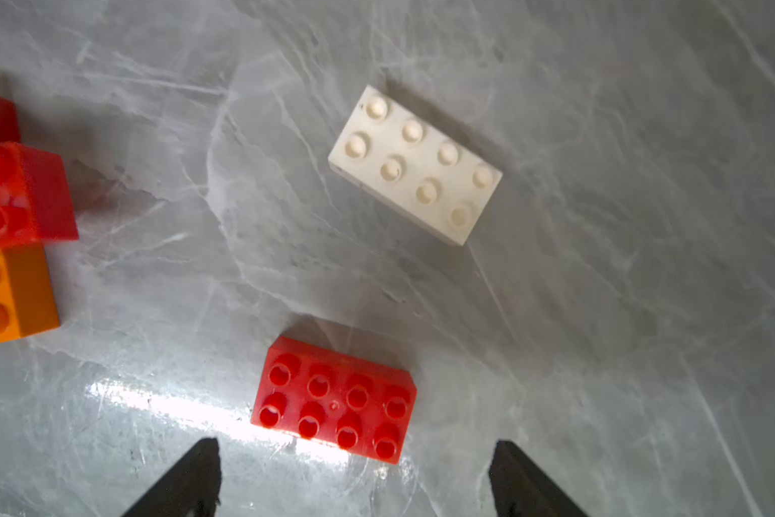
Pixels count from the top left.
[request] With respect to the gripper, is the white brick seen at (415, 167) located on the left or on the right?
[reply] right
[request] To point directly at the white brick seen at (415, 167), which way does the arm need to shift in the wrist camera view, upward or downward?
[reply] up
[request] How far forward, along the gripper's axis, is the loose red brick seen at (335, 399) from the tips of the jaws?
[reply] 4.0 cm
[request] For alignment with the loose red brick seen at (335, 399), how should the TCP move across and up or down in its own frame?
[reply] 1.0 cm left, 2.1 cm down
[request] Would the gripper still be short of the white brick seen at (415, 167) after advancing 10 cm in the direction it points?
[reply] nope
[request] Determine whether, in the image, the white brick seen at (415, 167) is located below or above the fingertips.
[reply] above
